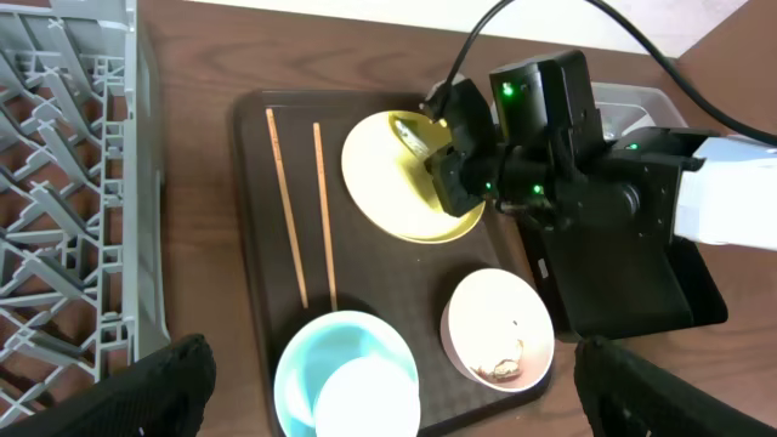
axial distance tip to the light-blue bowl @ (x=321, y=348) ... 7.0 inches
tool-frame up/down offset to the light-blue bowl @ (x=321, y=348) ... down 6.7 inches
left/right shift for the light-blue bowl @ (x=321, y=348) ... left 2.3 inches
